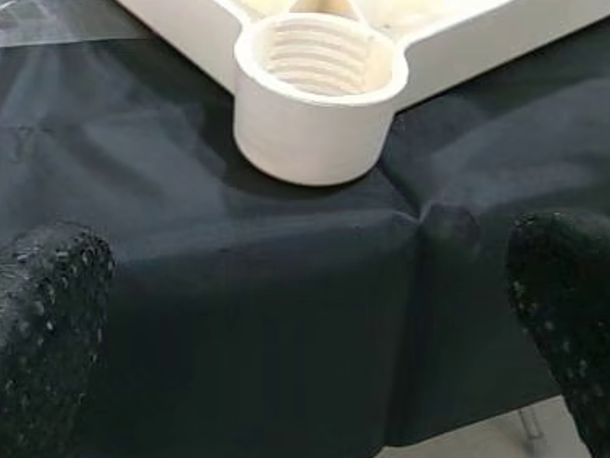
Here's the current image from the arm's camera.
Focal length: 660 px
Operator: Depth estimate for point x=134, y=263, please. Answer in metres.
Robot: From where the picture was taken, point x=134, y=263 is about 0.166 metres away.
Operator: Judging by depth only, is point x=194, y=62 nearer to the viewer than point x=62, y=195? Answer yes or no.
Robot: no
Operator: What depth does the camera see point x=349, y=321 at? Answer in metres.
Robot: Seen from the camera, point x=349, y=321 lies at a depth of 0.200 metres.
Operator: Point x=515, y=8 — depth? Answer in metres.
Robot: Point x=515, y=8 is at a depth of 0.226 metres.
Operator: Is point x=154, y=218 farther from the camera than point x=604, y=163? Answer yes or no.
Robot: no
